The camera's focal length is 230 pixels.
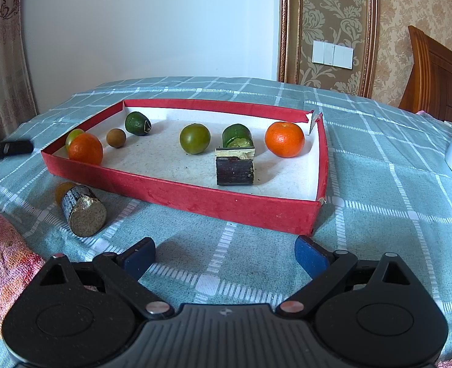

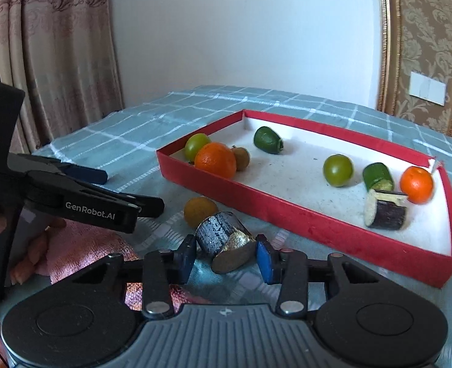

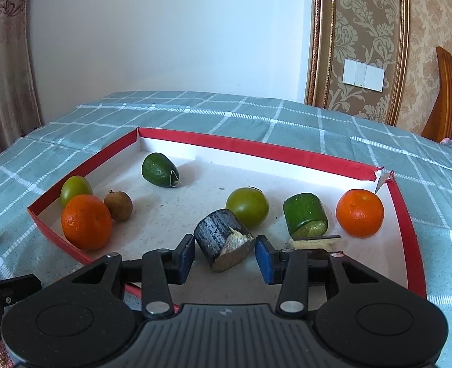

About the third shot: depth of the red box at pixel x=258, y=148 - 24.9 cm.
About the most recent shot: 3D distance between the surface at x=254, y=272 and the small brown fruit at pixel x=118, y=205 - 12.3 cm.
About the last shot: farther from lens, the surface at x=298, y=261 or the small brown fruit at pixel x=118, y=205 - The small brown fruit at pixel x=118, y=205.
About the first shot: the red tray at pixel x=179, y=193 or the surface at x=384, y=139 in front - The red tray at pixel x=179, y=193.
